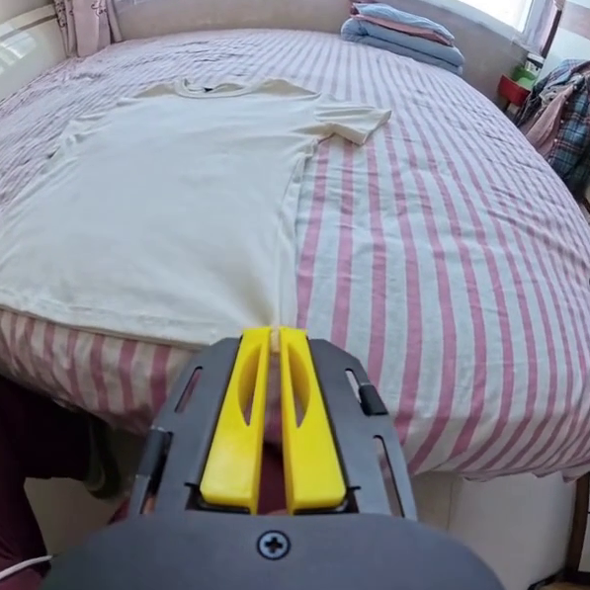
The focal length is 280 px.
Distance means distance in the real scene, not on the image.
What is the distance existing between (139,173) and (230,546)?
53.8 centimetres

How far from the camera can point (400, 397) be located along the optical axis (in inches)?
10.42

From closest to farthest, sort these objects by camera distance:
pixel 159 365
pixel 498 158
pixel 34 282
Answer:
1. pixel 159 365
2. pixel 34 282
3. pixel 498 158

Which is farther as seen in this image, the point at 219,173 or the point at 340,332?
the point at 219,173

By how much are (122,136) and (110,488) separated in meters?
1.119

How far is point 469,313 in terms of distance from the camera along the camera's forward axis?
0.309 meters

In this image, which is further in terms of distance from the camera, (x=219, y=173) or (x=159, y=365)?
(x=219, y=173)

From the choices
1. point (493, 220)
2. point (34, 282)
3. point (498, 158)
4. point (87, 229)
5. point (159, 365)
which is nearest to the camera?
point (159, 365)

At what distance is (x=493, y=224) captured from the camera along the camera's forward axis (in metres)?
0.407

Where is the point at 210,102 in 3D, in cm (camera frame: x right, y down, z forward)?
(-20.4, -50.3, 60.9)

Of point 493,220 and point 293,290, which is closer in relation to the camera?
point 293,290

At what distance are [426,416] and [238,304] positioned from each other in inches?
9.16

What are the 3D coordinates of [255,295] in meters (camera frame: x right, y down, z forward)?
(-0.042, -0.001, 0.296)

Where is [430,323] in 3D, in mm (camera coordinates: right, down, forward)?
(157, 30, 300)

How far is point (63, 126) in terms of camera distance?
62.0cm

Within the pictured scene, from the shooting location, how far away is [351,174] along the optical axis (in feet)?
1.486

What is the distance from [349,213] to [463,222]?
19.3 cm

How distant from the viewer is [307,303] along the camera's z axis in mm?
297

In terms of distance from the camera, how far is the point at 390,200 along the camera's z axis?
0.427 meters

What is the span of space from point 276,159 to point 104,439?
106.8 cm

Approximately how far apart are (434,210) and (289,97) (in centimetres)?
49.9

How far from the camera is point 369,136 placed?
54.4 cm

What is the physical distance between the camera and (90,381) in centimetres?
26.8
